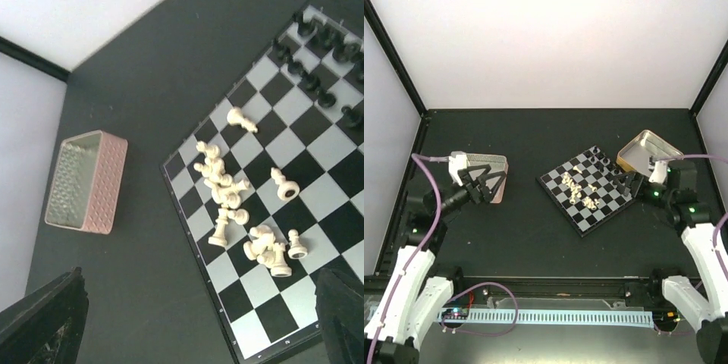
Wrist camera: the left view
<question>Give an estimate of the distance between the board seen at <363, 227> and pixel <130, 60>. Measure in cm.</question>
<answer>53.1 centimetres</answer>
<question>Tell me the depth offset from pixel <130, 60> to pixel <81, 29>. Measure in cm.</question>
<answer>11.6 centimetres</answer>
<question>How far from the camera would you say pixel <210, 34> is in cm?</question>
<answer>43.7 centimetres</answer>
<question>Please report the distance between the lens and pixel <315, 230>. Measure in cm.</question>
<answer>25.0 centimetres</answer>
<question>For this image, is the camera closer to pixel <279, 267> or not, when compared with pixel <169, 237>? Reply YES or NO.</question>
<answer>YES</answer>
